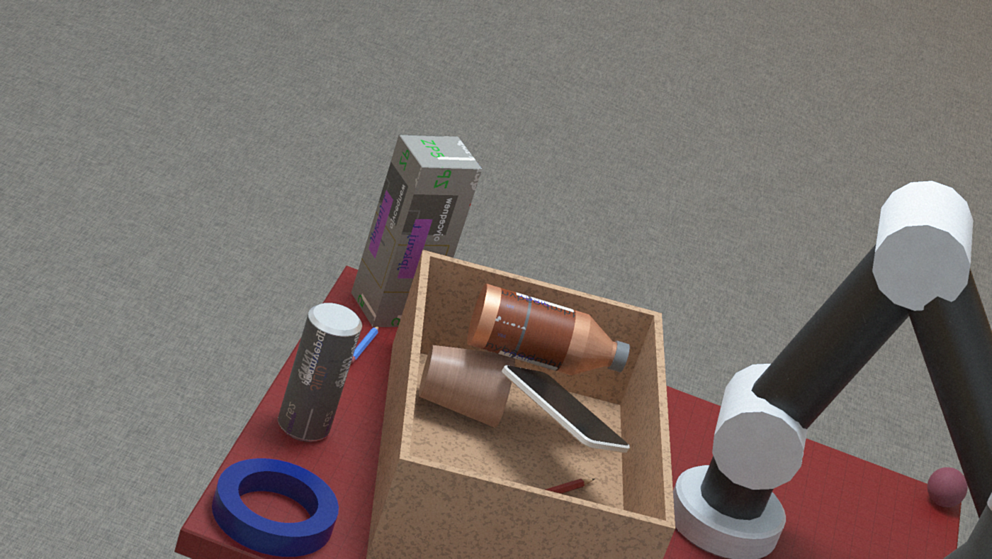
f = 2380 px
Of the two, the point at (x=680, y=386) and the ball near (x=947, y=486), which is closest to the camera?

the ball near (x=947, y=486)

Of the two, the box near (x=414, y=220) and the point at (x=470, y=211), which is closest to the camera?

the box near (x=414, y=220)

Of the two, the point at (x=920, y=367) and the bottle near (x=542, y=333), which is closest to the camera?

the bottle near (x=542, y=333)

